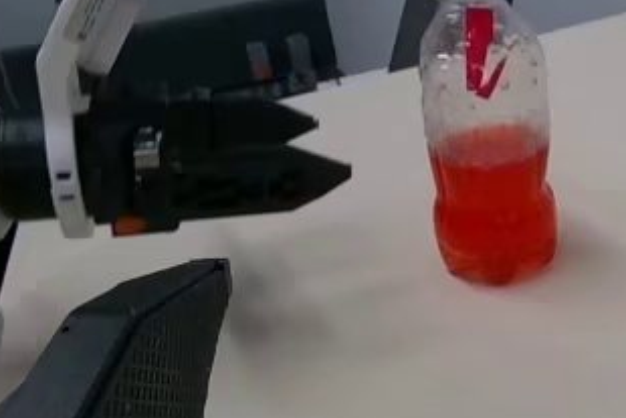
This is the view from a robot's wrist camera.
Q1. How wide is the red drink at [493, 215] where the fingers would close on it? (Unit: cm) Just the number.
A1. 5.6

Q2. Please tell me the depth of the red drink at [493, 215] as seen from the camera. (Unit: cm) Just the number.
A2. 35.6

